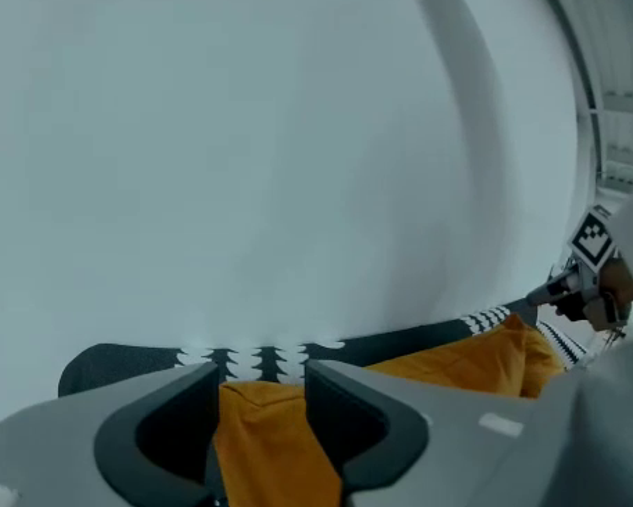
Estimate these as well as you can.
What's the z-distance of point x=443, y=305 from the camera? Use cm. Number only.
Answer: 43.3
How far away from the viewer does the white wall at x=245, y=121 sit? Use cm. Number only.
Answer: 19.8
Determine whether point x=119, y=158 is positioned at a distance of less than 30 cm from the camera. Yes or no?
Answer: yes
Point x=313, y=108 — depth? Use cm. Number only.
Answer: 22.4
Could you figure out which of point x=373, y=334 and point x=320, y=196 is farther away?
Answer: point x=373, y=334
